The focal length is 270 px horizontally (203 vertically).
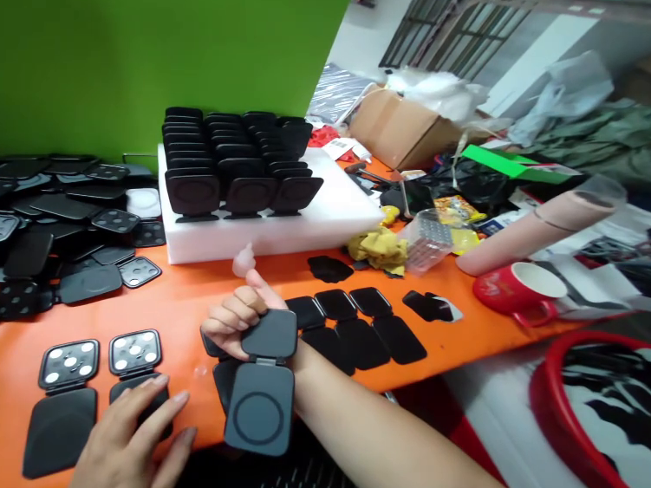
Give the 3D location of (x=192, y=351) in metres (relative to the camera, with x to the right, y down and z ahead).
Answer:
(-0.174, 0.187, 0.333)

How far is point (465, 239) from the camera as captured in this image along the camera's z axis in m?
0.535

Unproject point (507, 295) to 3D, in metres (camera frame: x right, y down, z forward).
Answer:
(0.283, 0.110, 0.535)

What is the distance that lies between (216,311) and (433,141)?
81.8cm

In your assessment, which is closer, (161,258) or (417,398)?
(161,258)

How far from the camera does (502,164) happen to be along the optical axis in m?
0.693

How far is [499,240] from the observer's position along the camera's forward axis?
1.879 feet

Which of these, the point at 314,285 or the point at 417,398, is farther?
the point at 417,398

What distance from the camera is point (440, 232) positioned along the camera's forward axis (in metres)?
0.548

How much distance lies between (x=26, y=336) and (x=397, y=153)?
96.4 cm

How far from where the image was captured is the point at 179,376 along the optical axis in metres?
0.306

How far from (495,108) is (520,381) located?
6.571 feet

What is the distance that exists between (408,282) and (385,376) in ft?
0.717

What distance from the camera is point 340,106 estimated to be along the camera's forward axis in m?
1.021

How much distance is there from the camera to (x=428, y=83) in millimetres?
757

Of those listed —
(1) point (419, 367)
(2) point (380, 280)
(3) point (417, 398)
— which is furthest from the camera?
(3) point (417, 398)

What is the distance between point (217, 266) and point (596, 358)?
64.7 cm

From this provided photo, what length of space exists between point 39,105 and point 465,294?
2.813 ft

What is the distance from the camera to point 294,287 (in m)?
0.460

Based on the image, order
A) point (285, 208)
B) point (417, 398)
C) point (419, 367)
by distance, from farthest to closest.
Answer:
point (417, 398)
point (419, 367)
point (285, 208)

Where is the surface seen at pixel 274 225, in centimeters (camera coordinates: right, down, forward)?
(-7.7, -3.7, 39.2)

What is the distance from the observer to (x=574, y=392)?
1.645 feet
